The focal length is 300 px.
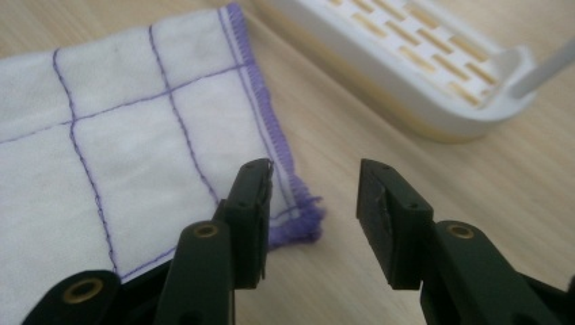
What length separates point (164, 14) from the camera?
0.558 ft

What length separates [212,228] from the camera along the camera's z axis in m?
0.069

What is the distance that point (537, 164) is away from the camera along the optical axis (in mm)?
151

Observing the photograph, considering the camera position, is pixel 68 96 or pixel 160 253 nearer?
pixel 160 253

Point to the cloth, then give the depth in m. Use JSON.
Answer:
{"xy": [136, 168], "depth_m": 0.138}

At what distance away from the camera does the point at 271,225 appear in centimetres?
12.5

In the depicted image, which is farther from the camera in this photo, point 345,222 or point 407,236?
point 345,222

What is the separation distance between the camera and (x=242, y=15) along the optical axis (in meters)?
0.150

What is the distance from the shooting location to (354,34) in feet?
0.463

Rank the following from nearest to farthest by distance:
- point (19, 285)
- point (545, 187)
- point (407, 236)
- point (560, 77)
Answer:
point (407, 236), point (19, 285), point (545, 187), point (560, 77)

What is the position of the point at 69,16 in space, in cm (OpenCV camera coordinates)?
(-12.3, -8.3, 16.6)

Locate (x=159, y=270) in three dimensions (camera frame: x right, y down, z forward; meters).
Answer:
(-0.028, 0.024, 0.066)

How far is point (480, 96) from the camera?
0.149 metres

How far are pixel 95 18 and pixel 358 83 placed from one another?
153 mm

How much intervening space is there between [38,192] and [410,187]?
0.506ft

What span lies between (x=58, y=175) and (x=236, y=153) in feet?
0.269

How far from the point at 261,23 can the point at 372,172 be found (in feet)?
0.406

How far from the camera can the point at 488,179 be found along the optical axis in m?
0.147
